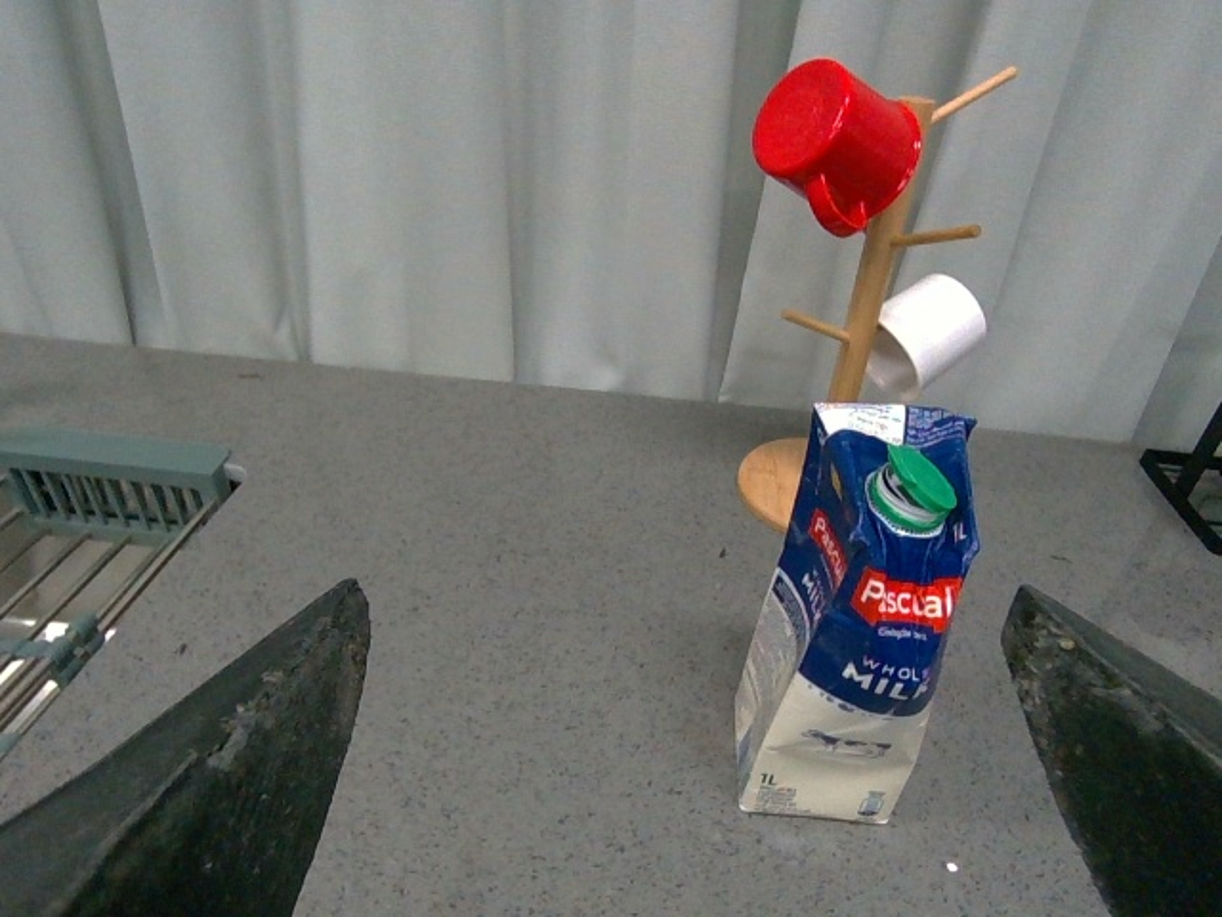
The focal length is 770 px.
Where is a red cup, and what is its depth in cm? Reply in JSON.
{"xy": [829, 138], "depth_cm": 39.4}
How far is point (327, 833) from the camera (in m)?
0.353
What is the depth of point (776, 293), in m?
0.646
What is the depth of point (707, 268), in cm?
64.9
